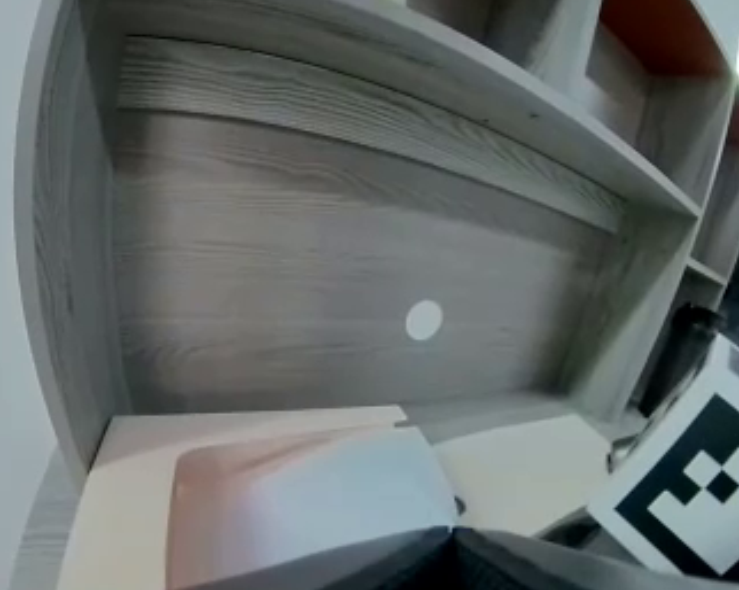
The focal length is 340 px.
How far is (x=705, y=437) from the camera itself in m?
0.066

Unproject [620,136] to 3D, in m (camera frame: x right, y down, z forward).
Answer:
(0.347, -0.249, 0.410)

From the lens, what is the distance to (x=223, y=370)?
331mm

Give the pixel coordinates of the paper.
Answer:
[324,490]

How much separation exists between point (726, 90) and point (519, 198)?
34.5 centimetres

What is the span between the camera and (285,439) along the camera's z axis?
0.252 m

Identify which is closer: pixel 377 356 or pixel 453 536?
pixel 453 536

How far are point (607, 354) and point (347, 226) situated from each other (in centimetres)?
42.4

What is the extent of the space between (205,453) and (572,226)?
1.599 feet

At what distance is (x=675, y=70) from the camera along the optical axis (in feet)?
1.130

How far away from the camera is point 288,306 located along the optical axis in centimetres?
33.7

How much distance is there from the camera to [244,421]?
0.260 metres

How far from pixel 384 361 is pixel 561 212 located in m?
0.300

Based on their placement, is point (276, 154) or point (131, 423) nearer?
point (131, 423)

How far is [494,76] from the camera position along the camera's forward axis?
0.202 m

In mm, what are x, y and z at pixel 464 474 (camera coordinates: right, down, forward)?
(90, 177, 303)

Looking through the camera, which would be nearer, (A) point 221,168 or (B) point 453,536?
(B) point 453,536

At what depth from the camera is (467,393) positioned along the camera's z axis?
458mm
